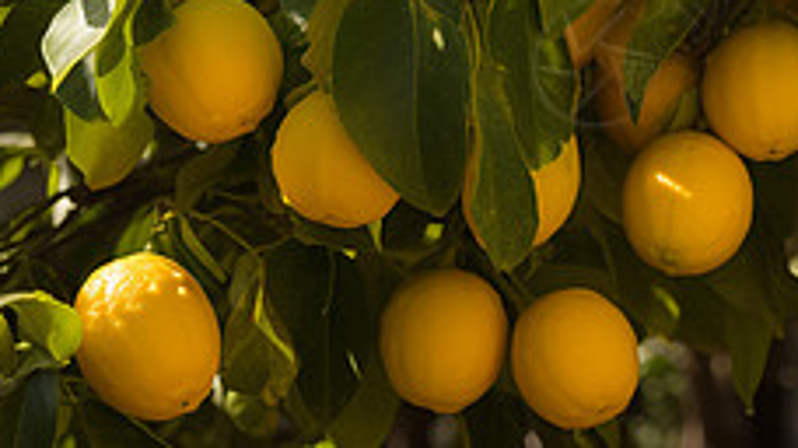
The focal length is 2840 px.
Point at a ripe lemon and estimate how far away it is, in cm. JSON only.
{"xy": [148, 337], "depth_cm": 119.2}
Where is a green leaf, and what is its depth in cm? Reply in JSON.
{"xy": [404, 92], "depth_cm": 117.8}
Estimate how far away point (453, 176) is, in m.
1.180
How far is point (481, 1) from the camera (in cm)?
121.0
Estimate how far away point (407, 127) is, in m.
1.178
